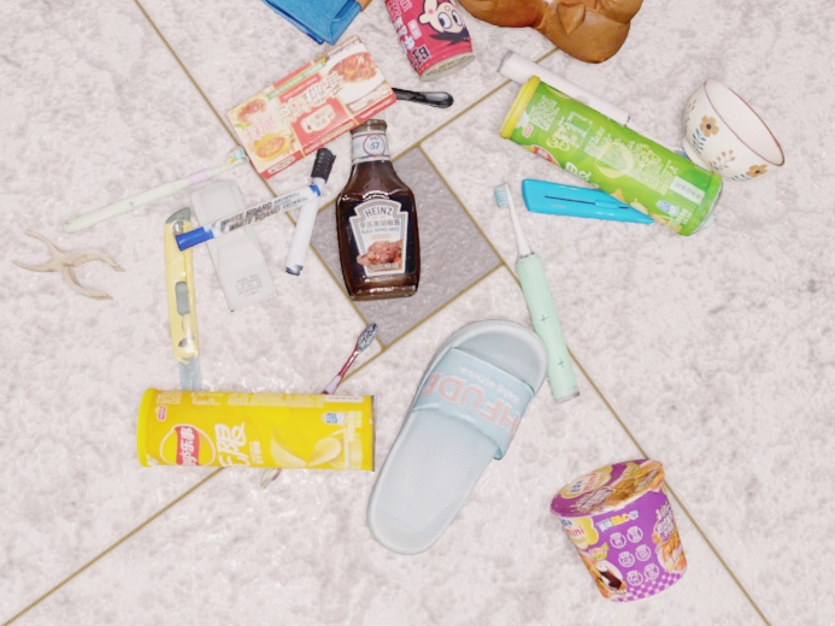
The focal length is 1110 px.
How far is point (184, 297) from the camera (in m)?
1.050
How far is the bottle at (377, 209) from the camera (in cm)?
108.4
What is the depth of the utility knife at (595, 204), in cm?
112.4
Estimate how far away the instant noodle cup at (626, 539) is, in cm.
101.9
